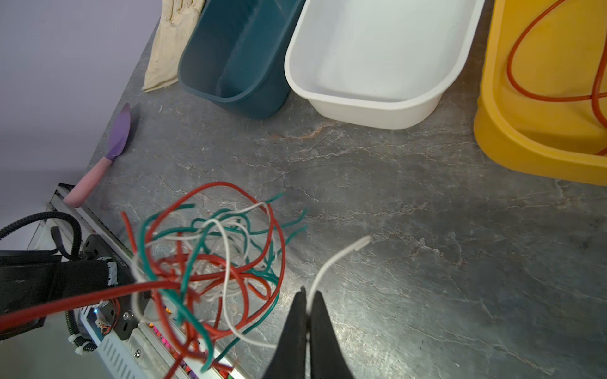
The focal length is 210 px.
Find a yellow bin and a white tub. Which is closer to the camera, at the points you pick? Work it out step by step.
Yellow bin: pixel (542, 135), depth ≈ 17.9 cm
White tub: pixel (376, 56), depth ≈ 25.7 cm
Comparison: 17.9 < 25.7
Answer: yellow bin
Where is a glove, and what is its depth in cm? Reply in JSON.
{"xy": [180, 15], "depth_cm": 45.2}
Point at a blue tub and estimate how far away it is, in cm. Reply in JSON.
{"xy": [232, 58], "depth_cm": 35.1}
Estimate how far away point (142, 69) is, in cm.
47.9
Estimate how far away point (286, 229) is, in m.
0.253
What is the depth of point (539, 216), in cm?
17.2
